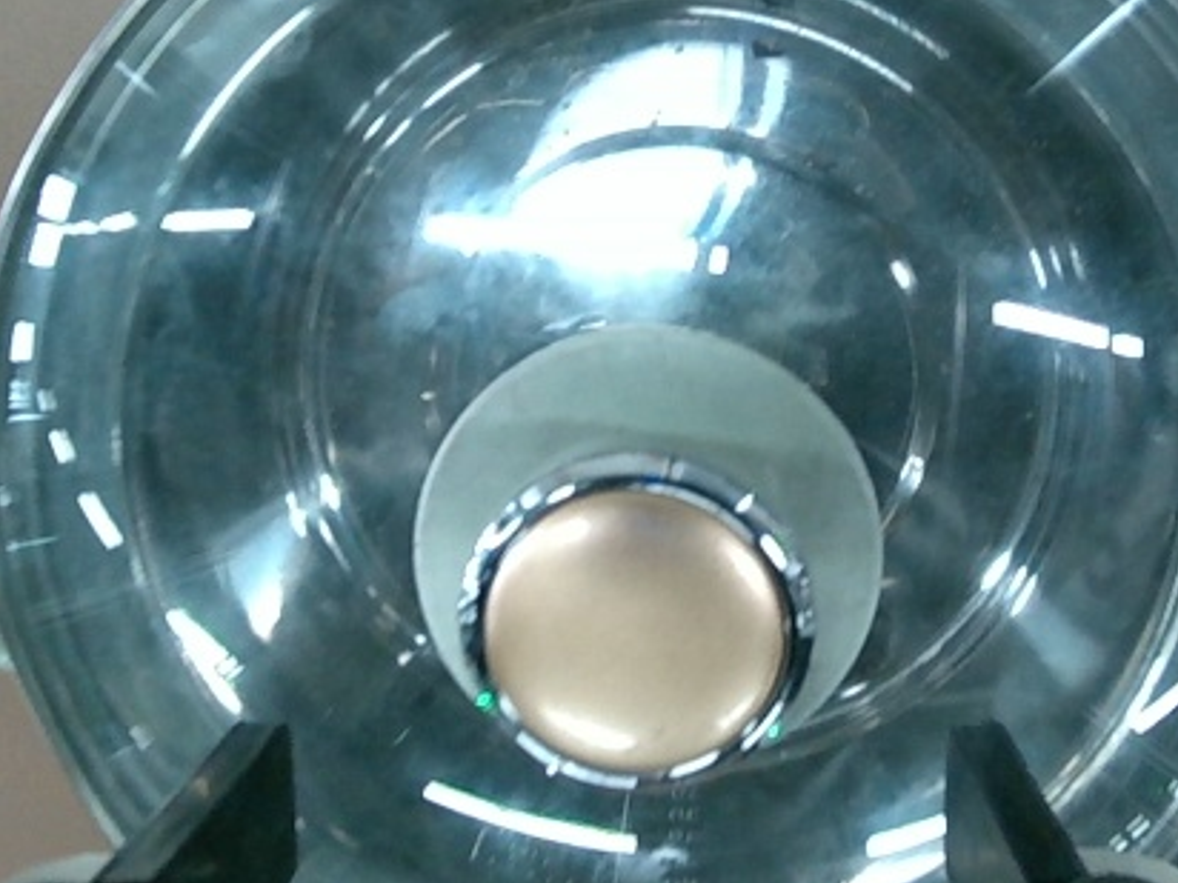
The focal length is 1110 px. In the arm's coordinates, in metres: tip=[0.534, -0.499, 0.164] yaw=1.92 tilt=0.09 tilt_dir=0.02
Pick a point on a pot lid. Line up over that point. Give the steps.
Pot lid: at (684, 344)
Spot straight below the gripper: (674, 435)
Error right in the picture ≈ 0.011 m
Error up in the picture ≈ 0.059 m
Picture right, in the arm's axes = (cos(yaw), sin(yaw)) = (cos(1.92), sin(1.92)) = (-0.342, 0.940)
Picture up, in the arm's axes = (-sin(yaw), cos(yaw)) = (-0.940, -0.342)
Move = error right · picture right + error up · picture up = 0.011 · (-0.342, 0.940) + 0.059 · (-0.940, -0.342) = (-0.059, -0.010) m
New position = tip + move = (0.534, -0.499) + (-0.059, -0.010) = (0.475, -0.509) m
Distance to move = √((-0.059)² + (-0.010)²) = 0.060 m
Lined up before the move (within 0.02 m)? 0.060 ≥ 0.02, so no
